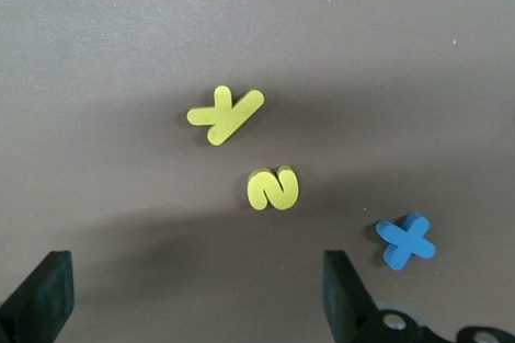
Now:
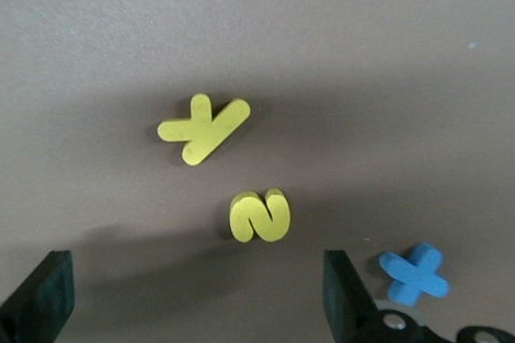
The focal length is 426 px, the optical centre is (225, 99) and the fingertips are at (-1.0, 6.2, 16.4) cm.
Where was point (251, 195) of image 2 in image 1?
[265, 170]
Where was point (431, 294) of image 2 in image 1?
[420, 255]
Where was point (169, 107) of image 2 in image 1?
[196, 97]
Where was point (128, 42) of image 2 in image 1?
[162, 42]
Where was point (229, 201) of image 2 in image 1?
[247, 175]
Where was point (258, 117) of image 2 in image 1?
[270, 104]
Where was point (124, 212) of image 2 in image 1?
[158, 185]
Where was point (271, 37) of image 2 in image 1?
[281, 37]
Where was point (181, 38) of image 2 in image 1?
[205, 39]
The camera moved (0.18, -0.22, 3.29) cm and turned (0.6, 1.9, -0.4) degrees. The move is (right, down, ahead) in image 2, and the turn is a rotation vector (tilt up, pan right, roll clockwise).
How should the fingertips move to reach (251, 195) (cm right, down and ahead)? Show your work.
Match in image 1: (265, 170)
Lens distortion: small
With the camera's turn undone = (265, 170) rotated by (-0.6, -1.9, 0.4) degrees = (250, 175)
Disparity in y = 175 - 195 = -20 px
Pixels from centre = 175 - 99 = 76 px
Depth = (focal length * move down - pixels from centre * move ahead) / disparity = (426 * (-0.22) - 76 * 3.29) / (-20) = (-93.72 - 250.04) / (-20) = -343.76 / (-20) = 17.2 cm
Right of the camera = (x - centre x) * depth / focal length = (251 - 225) * 17.2 / 426 = 1.0 cm
Down from the camera = (y - centre y) * depth / focal length = (195 - 99) * 17.2 / 426 = 3.9 cm
From the fingertips = (right, down, depth) - fingertips = (1.0, 3.9, 17.2) - (-1.0, 6.2, 16.4) = (2.0, -2.3, 0.8) cm
Between the fingers? no
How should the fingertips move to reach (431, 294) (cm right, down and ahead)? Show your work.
Match in image 1: (420, 255)
Lens distortion: small
With the camera's turn undone = (420, 255) rotated by (-0.6, -1.9, 0.4) degrees = (403, 259)
Disparity in y = 259 - 294 = -35 px
Pixels from centre = 259 - 99 = 160 px
Depth = (focal length * move down - pixels from centre * move ahead) / disparity = (426 * (-0.22) - 160 * 3.29) / (-35) = (-93.72 - 526.4) / (-35) = -620.12 / (-35) = 17.7 cm
Right of the camera = (x - centre x) * depth / focal length = (431 - 225) * 17.7 / 426 = 8.6 cm
Down from the camera = (y - centre y) * depth / focal length = (294 - 99) * 17.7 / 426 = 8.1 cm
From the fingertips = (right, down, depth) - fingertips = (8.6, 8.1, 17.7) - (-1.0, 6.2, 16.4) = (9.6, 1.9, 1.3) cm
Between the fingers? no
